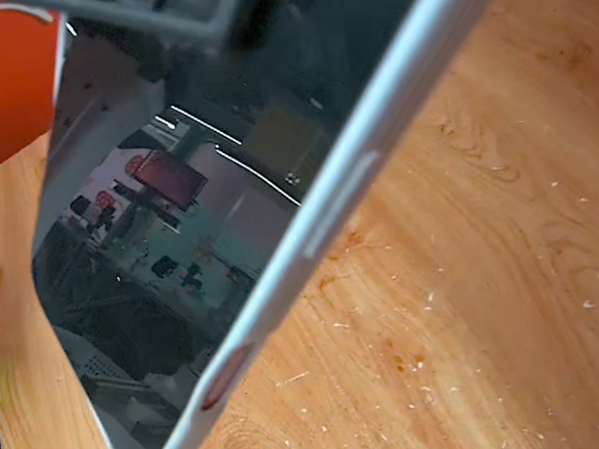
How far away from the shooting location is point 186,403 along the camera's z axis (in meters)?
0.114

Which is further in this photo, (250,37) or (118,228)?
(118,228)

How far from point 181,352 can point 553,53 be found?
0.415m

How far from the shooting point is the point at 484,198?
1.349 ft

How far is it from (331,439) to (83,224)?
239mm

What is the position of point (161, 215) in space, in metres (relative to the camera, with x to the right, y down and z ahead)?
(-0.027, -0.002, 0.114)

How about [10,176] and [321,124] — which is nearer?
[321,124]

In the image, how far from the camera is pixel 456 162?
0.434 m

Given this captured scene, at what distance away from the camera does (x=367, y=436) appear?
1.095 ft

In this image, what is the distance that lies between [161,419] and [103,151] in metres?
0.056

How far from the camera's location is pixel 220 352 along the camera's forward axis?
10.4 centimetres

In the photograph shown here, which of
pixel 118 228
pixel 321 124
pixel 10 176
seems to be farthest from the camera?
pixel 10 176

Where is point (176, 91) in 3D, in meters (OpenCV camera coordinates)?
(-0.022, -0.021, 0.107)

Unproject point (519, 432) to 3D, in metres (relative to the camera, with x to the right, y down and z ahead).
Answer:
(0.104, 0.098, 0.319)

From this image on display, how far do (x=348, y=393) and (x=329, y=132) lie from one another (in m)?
0.289

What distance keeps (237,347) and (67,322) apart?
7.0 cm

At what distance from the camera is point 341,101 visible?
0.080 metres

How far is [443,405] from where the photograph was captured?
33.6cm

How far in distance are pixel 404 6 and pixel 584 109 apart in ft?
1.290

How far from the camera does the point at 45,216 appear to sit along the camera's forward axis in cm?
15.0

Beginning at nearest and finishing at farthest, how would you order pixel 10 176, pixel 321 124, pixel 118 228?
pixel 321 124, pixel 118 228, pixel 10 176

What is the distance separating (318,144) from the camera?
0.084 m
